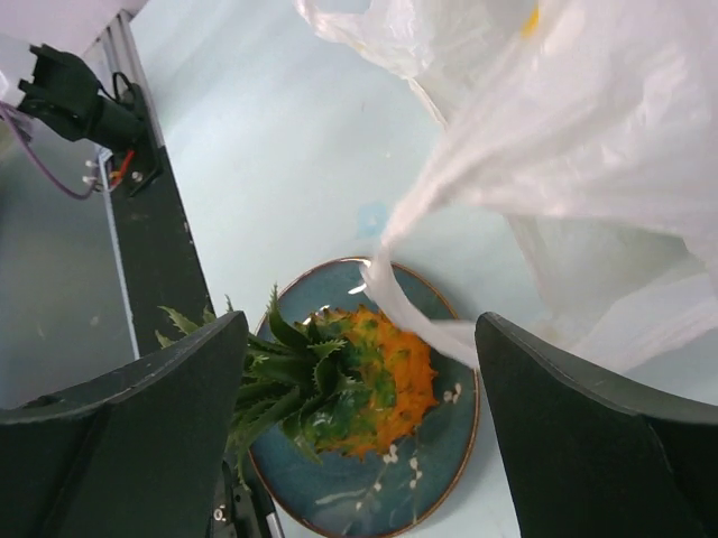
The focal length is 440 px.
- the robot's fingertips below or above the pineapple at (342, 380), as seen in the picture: above
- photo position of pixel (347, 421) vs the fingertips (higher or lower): lower
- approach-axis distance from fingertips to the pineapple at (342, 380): 2.1 centimetres
